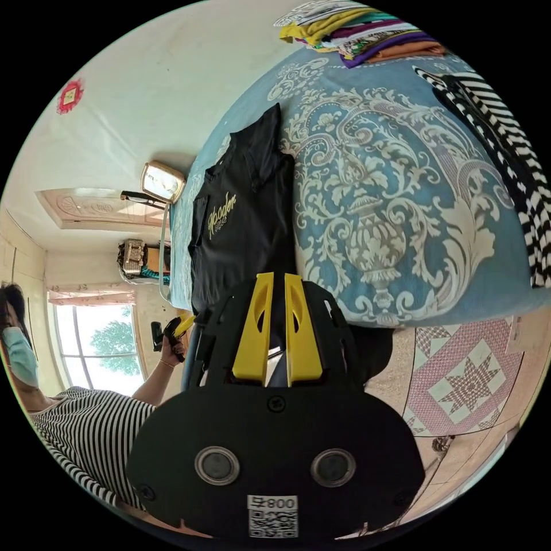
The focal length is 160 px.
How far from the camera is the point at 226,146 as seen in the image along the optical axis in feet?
1.580

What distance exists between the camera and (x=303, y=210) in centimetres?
23.1

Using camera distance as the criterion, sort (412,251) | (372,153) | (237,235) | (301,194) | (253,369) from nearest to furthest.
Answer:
(253,369) < (412,251) < (372,153) < (301,194) < (237,235)

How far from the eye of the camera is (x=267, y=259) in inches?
10.38

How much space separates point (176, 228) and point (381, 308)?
1.312 meters

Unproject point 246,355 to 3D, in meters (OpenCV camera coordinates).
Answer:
(-0.014, 0.033, 0.065)

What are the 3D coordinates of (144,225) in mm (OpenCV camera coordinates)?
(-1885, -770, 1732)

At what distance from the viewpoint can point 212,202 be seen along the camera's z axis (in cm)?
51.8

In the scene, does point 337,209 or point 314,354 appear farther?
point 337,209

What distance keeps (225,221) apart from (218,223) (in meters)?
0.046

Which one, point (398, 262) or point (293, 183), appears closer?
point (398, 262)

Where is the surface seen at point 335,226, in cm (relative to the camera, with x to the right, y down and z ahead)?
(7.4, -6.9, 19.2)

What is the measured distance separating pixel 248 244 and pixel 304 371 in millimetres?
297

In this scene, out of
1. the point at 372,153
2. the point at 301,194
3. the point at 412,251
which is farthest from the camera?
the point at 301,194

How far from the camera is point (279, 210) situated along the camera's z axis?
0.254m

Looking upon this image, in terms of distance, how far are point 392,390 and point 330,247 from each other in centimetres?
76.1

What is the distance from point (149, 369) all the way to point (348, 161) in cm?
389.7

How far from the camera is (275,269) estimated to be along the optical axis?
247mm

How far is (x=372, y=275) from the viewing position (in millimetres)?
157

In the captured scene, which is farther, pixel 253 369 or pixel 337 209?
pixel 337 209

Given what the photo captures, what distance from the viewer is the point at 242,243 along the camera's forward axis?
1.129 ft

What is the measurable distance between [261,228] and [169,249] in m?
2.565

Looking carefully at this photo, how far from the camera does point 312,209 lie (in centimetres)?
21.8
